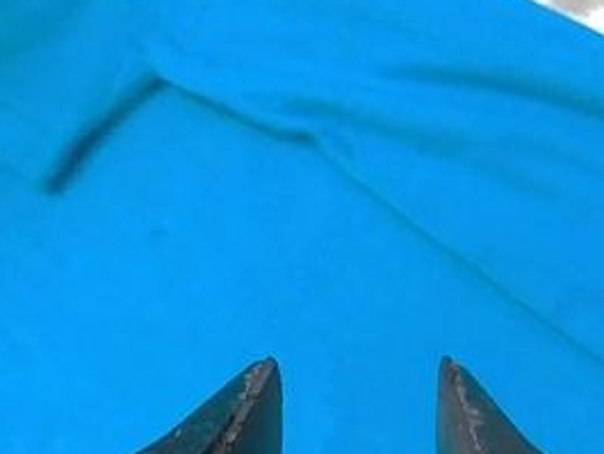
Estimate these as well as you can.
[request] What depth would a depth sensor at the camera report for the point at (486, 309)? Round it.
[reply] 31cm.
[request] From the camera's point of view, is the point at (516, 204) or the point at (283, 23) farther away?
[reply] The point at (283, 23).
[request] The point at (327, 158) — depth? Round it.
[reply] 35cm.
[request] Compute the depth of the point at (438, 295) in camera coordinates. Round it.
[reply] 32cm.
